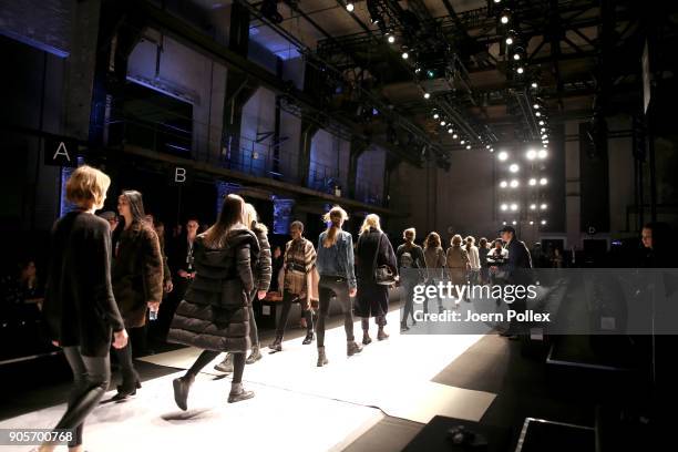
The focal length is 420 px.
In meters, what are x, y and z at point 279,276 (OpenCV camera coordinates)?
(-0.85, 0.72, 6.04)

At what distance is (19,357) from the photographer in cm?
393

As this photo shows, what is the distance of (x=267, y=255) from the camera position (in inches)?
140

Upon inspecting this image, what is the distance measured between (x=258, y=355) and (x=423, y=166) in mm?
18071

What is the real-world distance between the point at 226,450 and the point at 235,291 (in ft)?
3.12

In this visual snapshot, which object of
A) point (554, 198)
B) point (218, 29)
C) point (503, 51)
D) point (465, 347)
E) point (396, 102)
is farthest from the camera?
point (554, 198)

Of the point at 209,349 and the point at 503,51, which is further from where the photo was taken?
the point at 503,51

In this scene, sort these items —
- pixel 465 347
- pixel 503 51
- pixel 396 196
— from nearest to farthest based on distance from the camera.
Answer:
pixel 465 347, pixel 503 51, pixel 396 196

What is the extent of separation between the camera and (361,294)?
5.12 meters

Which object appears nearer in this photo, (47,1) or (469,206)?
(47,1)

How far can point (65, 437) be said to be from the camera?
201 centimetres

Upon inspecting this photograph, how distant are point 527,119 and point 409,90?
12.4 ft

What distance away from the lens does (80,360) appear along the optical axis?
6.76 ft

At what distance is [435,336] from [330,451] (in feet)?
12.2

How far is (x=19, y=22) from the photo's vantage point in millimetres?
7492

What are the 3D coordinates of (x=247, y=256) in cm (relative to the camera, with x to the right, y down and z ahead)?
(-63, 21, 293)

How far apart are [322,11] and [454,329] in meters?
9.00

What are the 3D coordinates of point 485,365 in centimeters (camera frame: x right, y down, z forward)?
(154, 146, 445)

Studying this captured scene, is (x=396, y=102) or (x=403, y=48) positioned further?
(x=396, y=102)

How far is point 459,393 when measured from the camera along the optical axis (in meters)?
3.52

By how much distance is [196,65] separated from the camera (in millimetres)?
11766

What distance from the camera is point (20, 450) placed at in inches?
94.3

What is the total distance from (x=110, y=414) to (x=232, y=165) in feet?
34.9
